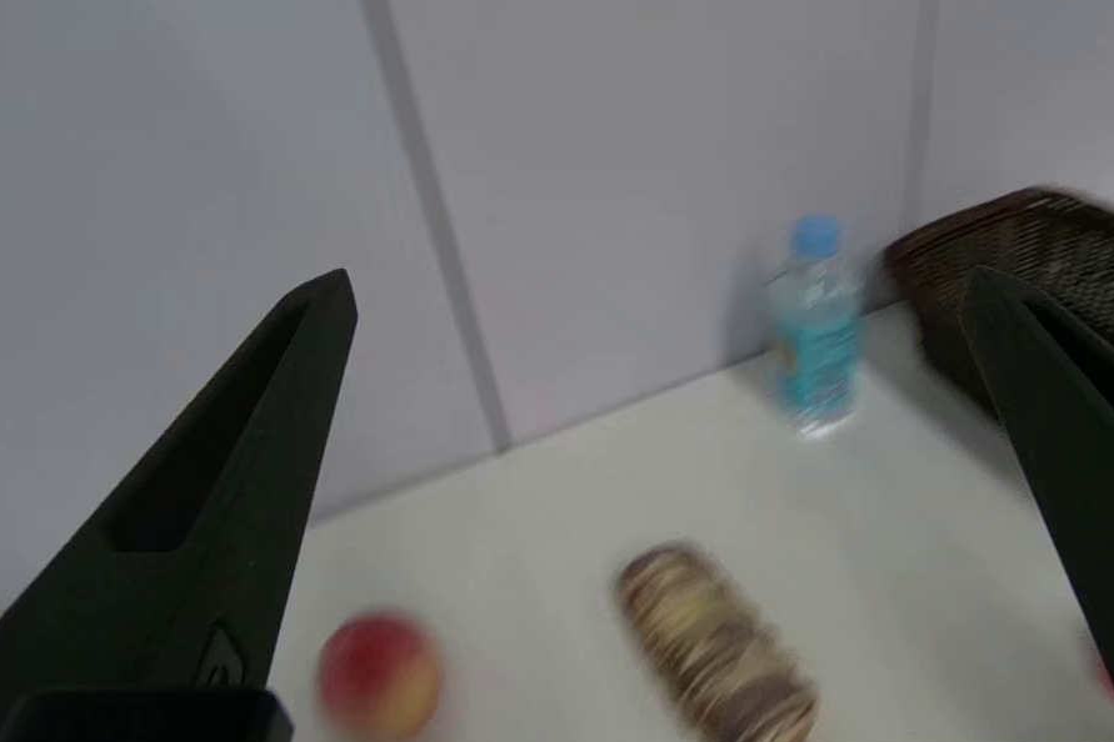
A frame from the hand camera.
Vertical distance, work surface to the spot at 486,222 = 8.2 in
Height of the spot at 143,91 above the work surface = 13.7 in
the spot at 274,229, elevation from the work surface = 9.8 in
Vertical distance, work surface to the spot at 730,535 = 0.0 in
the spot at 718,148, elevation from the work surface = 8.2 in
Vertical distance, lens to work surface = 18.2 in
